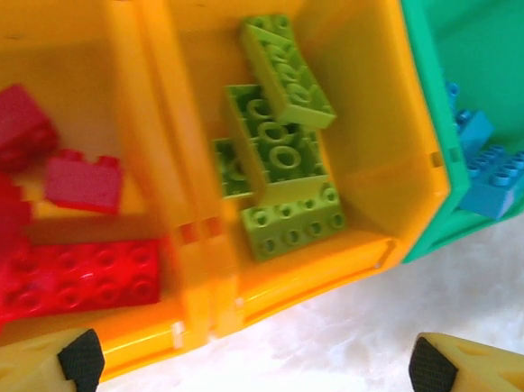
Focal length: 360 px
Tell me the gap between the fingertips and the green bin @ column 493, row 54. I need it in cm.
24.6
